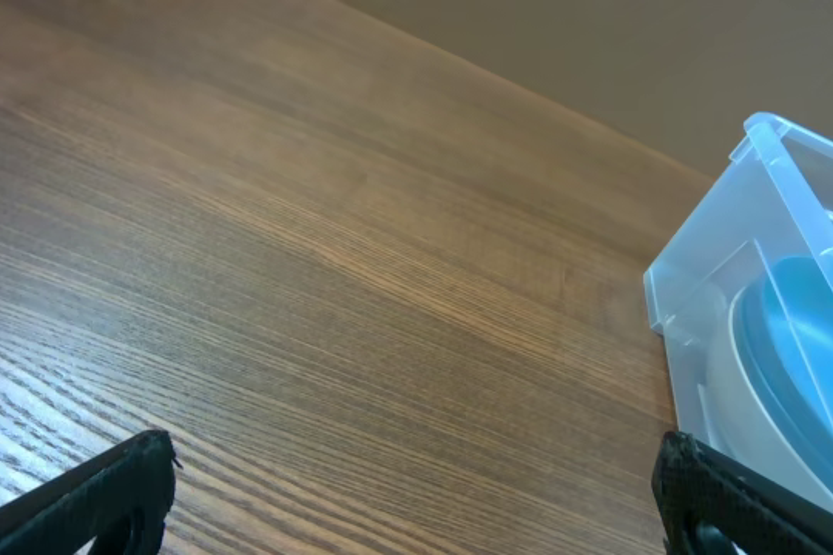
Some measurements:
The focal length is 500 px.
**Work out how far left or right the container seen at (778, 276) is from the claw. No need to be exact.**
The arm's lateral step to align the jaws with the container is 19 cm to the right.

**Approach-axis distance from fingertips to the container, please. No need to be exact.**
Along the gripper's pointing direction, the container lies ahead of the fingertips by 17 cm.

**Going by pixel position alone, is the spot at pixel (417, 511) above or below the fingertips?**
In the picture, the spot at pixel (417, 511) is below the fingertips.

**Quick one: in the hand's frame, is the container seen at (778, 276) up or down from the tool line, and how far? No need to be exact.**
For the arm to point straight at the container seen at (778, 276), its up/down shift in the tool frame is 4 cm down.

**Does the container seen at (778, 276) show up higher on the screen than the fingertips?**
Yes.

